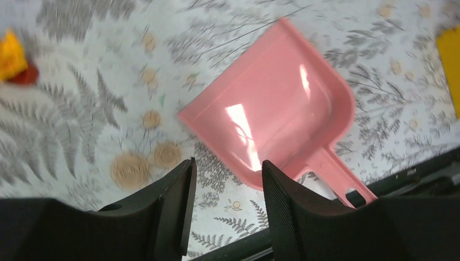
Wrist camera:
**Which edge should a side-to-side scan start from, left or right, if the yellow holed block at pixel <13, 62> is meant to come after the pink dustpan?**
right

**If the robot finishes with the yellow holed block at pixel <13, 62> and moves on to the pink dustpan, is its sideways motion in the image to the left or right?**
right

